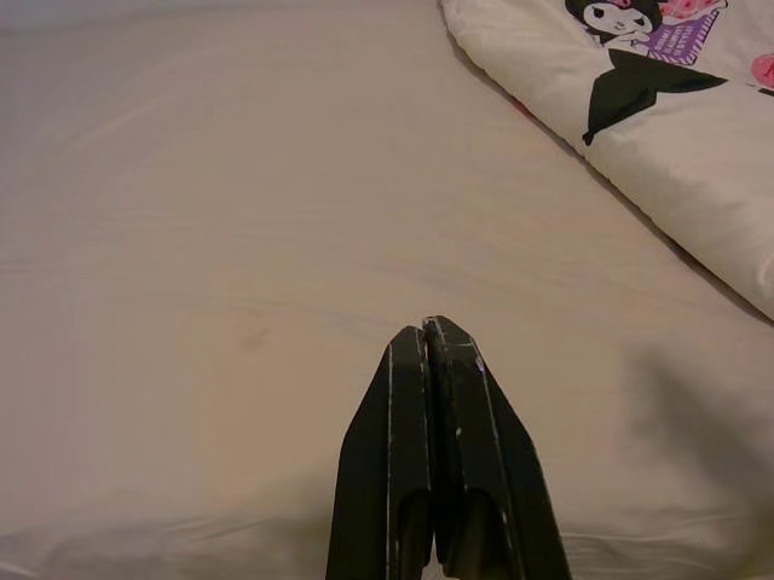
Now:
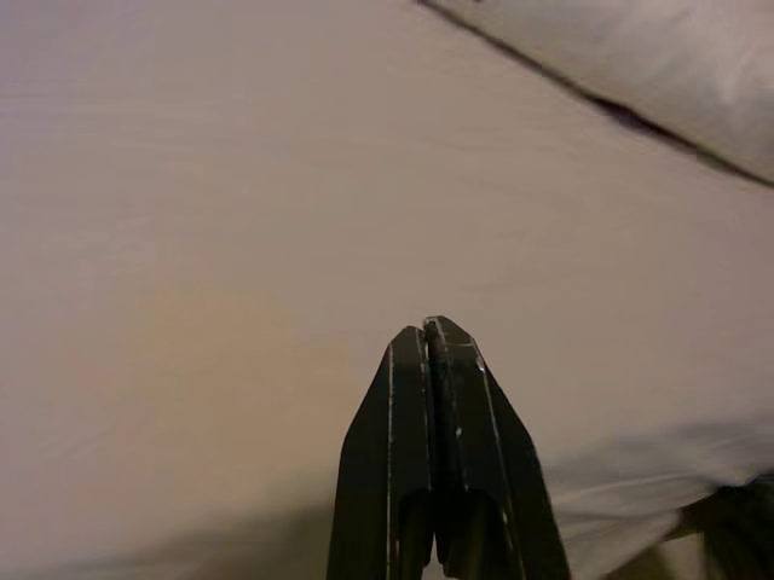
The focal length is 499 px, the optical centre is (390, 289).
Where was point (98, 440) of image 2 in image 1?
[328, 462]
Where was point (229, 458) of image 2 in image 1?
hidden
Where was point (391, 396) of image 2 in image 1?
on the gripper
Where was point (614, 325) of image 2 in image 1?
[628, 441]
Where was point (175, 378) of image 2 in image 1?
hidden
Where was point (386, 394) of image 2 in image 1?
on the gripper
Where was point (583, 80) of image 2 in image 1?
[660, 225]
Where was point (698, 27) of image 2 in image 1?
[750, 216]
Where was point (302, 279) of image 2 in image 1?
hidden
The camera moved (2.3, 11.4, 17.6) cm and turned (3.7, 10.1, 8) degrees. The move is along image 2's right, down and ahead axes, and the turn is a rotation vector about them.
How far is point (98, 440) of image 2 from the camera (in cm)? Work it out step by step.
Same point in image 1: (328, 462)
Lens distortion: small
With the camera's turn undone = (328, 462) rotated by (-3.7, -10.1, -8) degrees = (262, 520)
Parallax in x = 262 − 98 = 164 px
Pixels from centre = 262 − 390 = -128 px
Depth = (focal length × move right − pixels from centre × move ahead) ÷ parallax = (499 × 2.3 − (-128) × 17.6) ÷ 164 = (1147.7 − (-2252.8)) ÷ 164 = 3400.5 ÷ 164 = 20.7 cm
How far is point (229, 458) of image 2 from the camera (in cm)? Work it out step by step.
Same point in image 1: hidden, so can't triangulate
Depth by eye ≈ 20.6 cm
